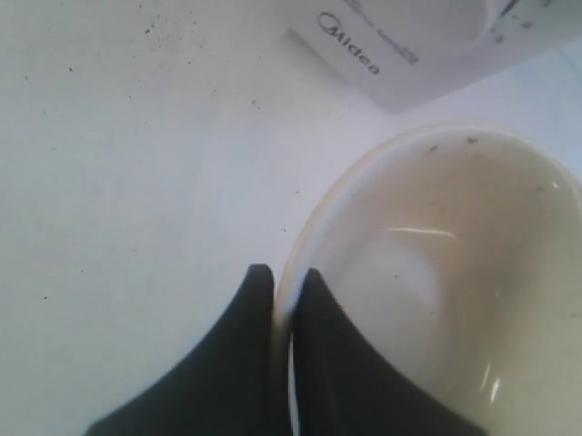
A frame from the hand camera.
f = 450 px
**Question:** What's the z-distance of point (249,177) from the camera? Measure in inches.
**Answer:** about 8.9 in

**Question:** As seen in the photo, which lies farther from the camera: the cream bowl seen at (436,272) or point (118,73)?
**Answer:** point (118,73)

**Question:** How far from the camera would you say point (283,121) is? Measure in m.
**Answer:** about 0.236 m

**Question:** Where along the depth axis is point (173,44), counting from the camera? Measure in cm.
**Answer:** about 22.6 cm

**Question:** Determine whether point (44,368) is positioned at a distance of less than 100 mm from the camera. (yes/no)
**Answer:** no

